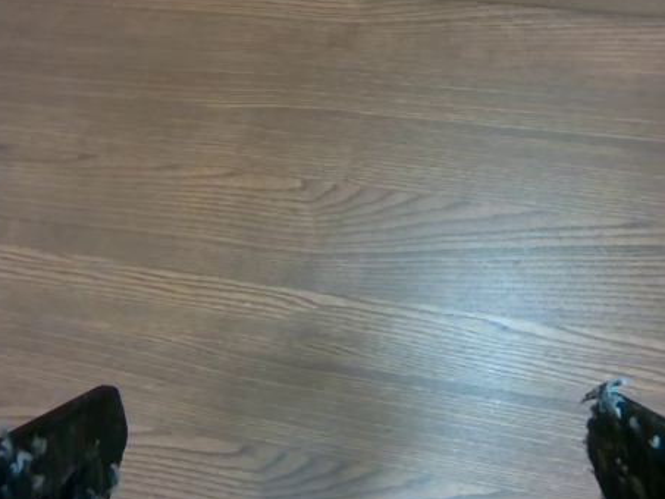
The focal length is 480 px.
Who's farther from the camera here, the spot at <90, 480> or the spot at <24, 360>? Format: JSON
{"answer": "spot at <24, 360>"}
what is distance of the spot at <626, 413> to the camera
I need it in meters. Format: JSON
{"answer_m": 0.080}
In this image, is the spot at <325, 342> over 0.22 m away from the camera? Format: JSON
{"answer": true}
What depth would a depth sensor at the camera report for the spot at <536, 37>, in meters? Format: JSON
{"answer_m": 0.547}
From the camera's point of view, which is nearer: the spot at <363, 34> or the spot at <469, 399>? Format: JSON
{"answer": "spot at <469, 399>"}
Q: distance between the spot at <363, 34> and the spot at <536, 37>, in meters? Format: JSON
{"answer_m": 0.206}
